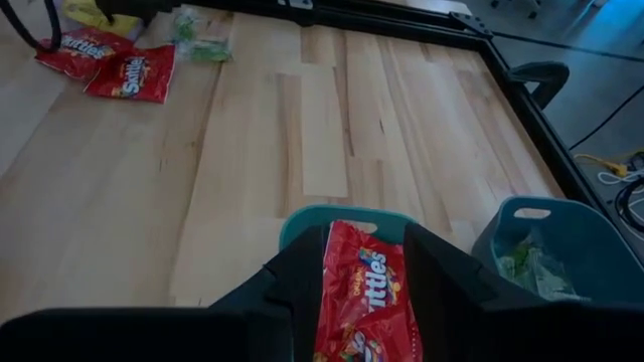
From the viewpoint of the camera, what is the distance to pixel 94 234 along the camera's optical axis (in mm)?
233

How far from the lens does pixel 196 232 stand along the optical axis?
249 millimetres

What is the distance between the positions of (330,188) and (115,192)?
177 millimetres

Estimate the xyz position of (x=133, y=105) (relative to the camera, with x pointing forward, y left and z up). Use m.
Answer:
(0.315, 0.187, 0.076)

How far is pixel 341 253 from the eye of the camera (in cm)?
21.5

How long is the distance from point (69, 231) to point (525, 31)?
133.81 inches

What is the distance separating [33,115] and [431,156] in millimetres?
380

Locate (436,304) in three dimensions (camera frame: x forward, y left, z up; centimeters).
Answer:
(7.6, -2.6, -2.9)

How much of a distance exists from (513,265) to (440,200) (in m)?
0.084

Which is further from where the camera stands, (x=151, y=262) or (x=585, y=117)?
(x=585, y=117)

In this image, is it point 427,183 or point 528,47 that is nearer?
point 427,183

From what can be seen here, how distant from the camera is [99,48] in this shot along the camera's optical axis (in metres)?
0.337

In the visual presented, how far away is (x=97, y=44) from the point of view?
13.44 inches

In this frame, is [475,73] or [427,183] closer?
[427,183]

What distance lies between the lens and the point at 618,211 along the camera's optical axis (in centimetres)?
155.8

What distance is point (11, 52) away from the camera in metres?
0.325

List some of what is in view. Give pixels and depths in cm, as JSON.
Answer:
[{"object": "red packet", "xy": [367, 287], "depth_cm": 20.0}, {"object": "small teal bin", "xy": [342, 215], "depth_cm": 22.2}]

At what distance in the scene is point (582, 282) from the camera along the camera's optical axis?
26.8 cm
